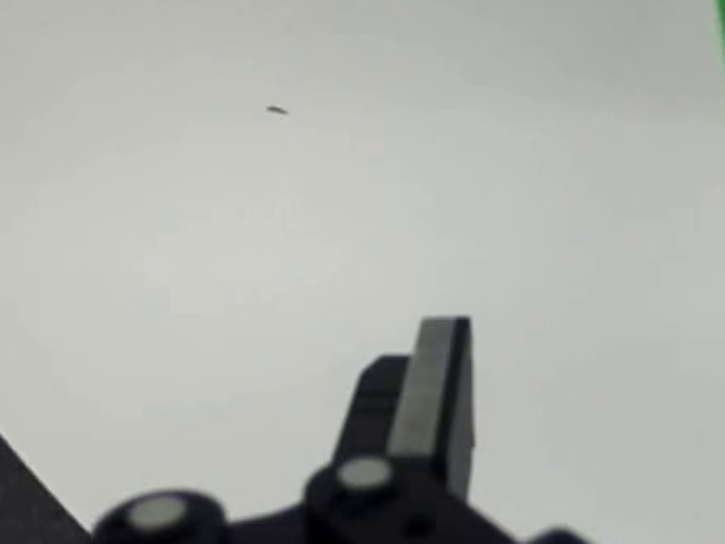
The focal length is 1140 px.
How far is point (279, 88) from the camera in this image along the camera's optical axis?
41.8 cm

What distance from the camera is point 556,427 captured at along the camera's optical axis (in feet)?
1.58

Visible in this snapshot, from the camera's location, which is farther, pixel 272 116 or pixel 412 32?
pixel 272 116

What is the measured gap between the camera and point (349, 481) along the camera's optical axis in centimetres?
11.4

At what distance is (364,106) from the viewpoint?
1.342 ft

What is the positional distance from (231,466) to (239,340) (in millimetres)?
93

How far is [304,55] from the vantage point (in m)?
0.40

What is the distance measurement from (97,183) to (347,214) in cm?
10.8

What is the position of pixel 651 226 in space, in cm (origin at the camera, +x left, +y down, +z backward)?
(-10.3, -1.6, -39.7)

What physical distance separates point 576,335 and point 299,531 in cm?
33.8

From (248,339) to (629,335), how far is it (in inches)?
6.78

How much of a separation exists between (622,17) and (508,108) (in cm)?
5.6

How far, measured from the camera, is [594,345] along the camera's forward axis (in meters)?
0.45

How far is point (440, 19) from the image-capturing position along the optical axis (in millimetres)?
374

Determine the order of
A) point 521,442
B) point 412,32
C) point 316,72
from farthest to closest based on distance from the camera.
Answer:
point 521,442 → point 316,72 → point 412,32

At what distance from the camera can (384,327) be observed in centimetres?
48.0

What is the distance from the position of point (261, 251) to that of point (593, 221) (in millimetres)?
142

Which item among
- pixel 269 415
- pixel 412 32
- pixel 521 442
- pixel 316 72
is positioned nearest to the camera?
pixel 412 32

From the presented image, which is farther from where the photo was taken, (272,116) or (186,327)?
(186,327)

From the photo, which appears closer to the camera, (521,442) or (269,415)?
(521,442)

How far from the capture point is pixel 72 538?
2250 millimetres

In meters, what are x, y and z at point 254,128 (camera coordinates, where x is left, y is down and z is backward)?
(0.039, -0.054, -0.434)

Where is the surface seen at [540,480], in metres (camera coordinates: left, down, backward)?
(-0.080, 0.094, -0.510)
